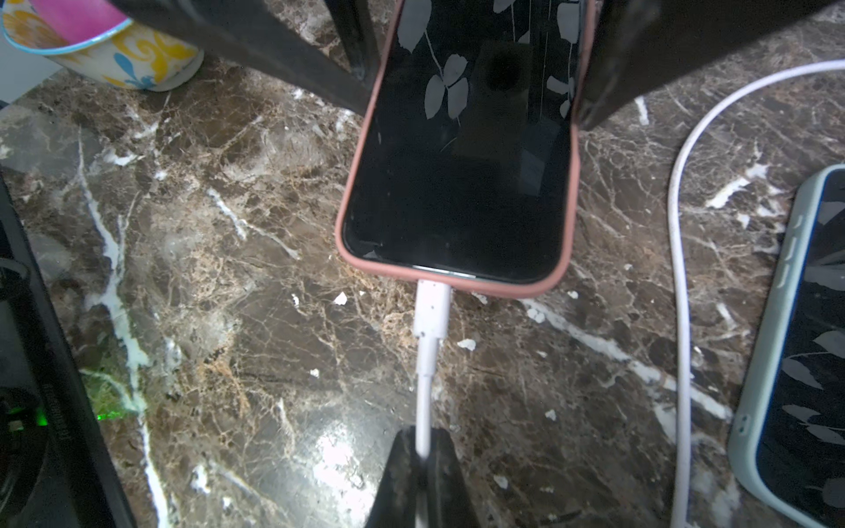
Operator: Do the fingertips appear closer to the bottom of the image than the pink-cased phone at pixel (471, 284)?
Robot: yes
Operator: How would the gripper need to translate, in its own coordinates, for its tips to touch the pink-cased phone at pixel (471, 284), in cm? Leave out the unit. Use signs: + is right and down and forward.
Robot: 1.4, -4.6, 1.2
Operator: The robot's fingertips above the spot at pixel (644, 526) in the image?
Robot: yes
